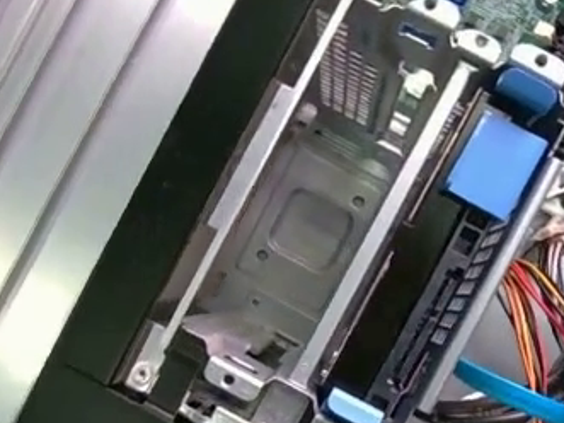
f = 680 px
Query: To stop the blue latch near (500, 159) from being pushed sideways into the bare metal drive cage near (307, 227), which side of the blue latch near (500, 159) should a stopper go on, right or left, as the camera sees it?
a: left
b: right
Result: a
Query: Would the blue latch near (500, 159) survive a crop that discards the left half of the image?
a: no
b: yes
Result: b
